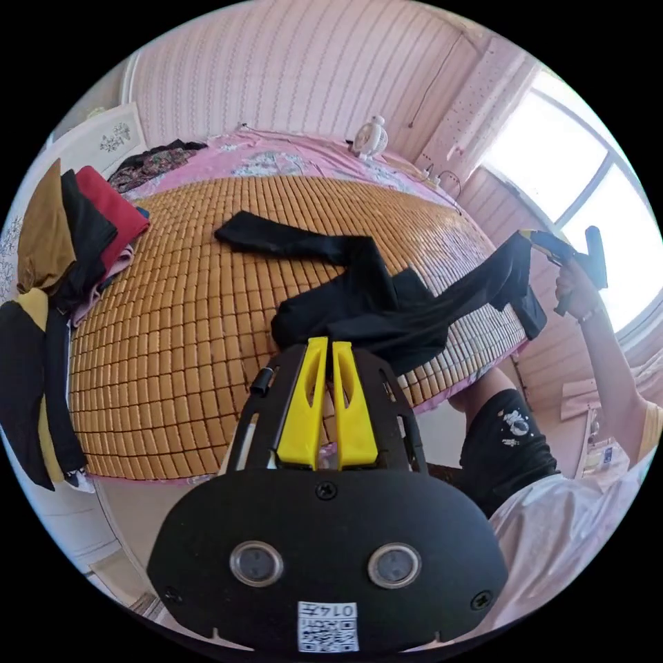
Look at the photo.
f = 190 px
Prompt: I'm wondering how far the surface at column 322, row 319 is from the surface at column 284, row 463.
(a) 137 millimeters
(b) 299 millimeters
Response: b

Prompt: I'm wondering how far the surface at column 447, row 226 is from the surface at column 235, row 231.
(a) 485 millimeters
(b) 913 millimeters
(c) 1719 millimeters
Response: b

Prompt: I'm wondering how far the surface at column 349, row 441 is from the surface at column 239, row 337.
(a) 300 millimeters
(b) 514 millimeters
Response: a

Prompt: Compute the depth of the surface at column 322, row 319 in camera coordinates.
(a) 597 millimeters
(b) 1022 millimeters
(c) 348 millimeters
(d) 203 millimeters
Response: c

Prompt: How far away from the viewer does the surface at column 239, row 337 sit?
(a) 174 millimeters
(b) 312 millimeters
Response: b

